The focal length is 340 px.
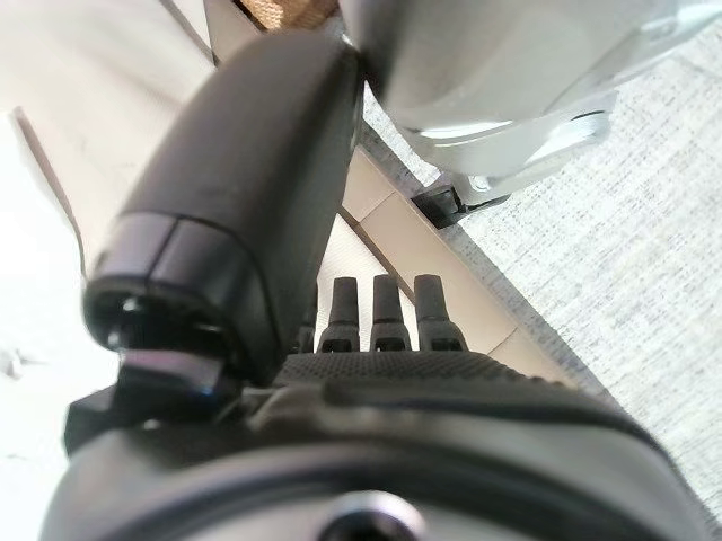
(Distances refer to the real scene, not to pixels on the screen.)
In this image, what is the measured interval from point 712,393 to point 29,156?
3.375 ft

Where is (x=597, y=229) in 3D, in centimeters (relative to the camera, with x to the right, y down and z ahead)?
(43.9, -6.6, 56.9)

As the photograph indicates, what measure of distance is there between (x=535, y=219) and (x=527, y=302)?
0.486 ft

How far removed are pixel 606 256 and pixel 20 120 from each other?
0.826m

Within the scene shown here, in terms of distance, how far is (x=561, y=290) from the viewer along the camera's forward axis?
1.955 ft

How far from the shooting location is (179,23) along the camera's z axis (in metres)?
0.476

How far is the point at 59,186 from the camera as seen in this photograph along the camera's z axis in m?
0.342

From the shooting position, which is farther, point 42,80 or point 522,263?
point 522,263

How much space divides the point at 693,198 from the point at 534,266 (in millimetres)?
250

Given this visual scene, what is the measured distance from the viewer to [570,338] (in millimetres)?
604

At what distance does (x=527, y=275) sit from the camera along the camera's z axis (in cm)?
60.5

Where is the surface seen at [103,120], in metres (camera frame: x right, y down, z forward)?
(-0.250, -0.162, 0.370)

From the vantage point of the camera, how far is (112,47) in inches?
15.82

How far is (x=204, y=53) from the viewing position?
0.479 meters

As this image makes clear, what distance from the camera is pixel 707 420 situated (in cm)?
57.0

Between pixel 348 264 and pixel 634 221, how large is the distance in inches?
19.43

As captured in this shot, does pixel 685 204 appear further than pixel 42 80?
Yes

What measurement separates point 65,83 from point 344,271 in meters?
0.372

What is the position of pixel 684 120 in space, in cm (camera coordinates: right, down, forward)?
(54.3, -23.1, 51.8)

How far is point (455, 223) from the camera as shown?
0.621 metres

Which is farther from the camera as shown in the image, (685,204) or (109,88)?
(685,204)
